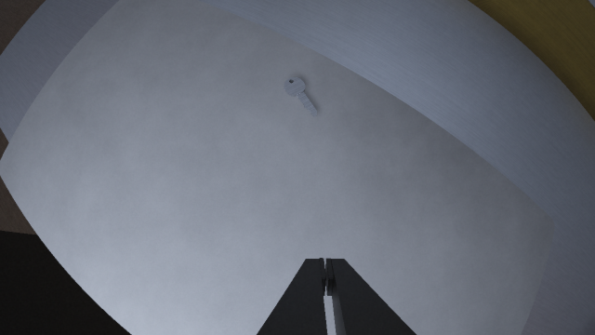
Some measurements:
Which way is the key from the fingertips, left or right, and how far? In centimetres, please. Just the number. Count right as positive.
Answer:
-1.4
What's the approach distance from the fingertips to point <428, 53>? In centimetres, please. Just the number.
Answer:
20.0
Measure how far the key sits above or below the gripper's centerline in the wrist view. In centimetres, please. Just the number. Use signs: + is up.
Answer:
+7.9
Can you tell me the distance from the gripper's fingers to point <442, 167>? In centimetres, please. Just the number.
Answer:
18.5
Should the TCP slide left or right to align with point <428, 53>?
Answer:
right
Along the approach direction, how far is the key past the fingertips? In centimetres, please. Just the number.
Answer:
15.1
